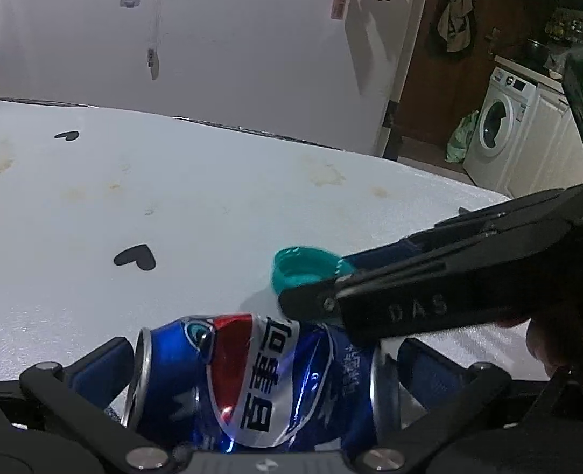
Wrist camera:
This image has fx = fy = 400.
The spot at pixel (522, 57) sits 90.2 inches from the camera.
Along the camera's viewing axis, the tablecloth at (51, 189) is 11.3 inches out.
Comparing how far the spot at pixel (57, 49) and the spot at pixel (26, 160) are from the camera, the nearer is the spot at pixel (26, 160).
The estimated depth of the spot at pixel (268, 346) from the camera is 5.0 inches.
